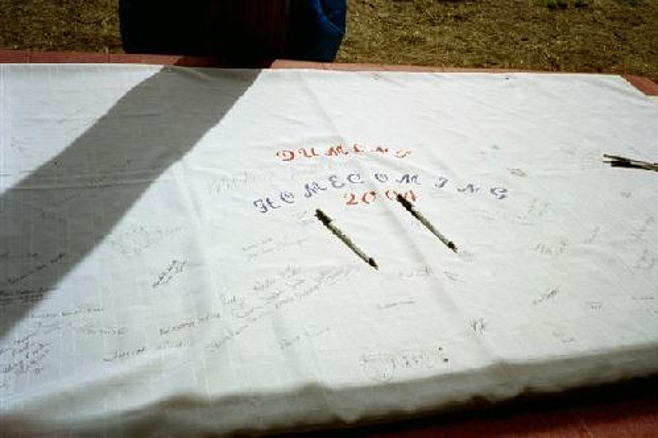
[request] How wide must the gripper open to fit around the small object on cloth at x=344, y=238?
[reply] Approx. 0.9 centimetres
